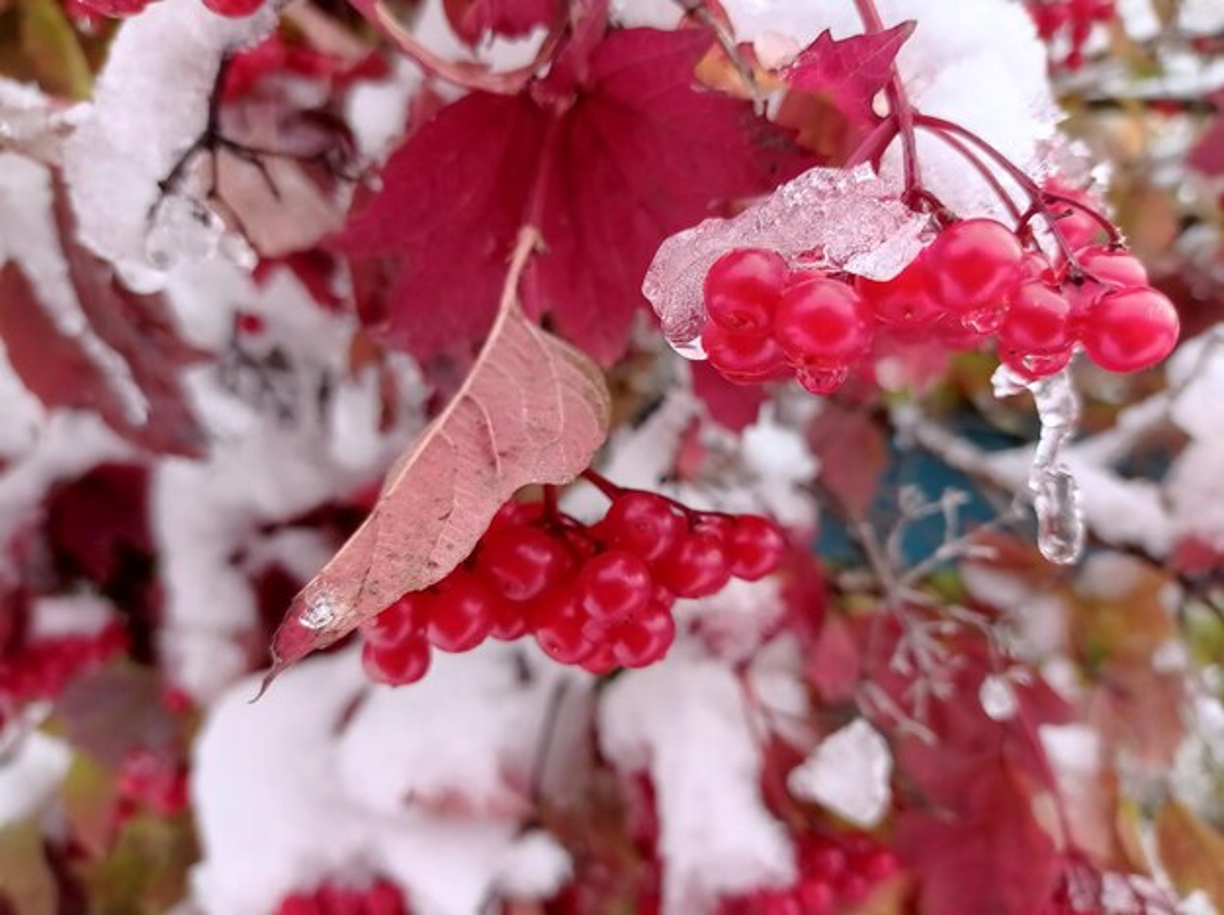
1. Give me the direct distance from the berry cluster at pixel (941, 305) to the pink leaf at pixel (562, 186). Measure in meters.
0.068 meters
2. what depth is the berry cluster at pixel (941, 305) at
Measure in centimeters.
Maybe 14.5 centimeters.
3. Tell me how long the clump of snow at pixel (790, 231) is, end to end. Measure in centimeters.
It's about 2.6 centimeters long.
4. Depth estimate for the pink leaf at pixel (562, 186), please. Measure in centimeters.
19.9 centimeters from the camera.
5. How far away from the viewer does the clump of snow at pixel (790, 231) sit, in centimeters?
15.6 centimeters or so.
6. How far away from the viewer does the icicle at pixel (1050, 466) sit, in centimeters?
Somewhere near 16.3 centimeters.
